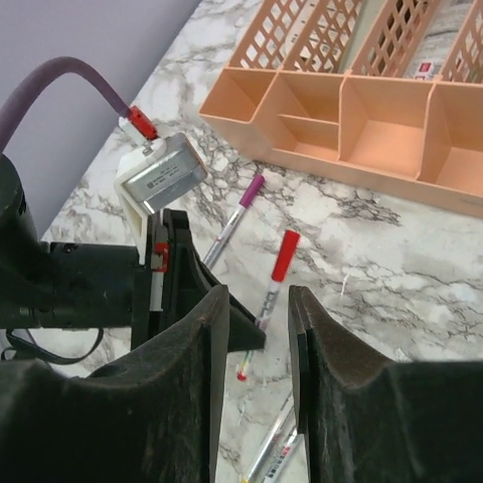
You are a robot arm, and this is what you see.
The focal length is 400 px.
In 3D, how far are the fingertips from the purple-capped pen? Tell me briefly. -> I'd put it at 315 mm.
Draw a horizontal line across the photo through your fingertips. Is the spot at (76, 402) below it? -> Yes.
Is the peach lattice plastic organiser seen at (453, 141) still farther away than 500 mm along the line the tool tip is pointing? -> no
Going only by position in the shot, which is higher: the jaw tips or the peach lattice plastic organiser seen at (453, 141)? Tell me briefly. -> The peach lattice plastic organiser seen at (453, 141) is higher in the shot.
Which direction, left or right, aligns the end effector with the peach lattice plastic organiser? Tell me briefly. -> Looks like right.
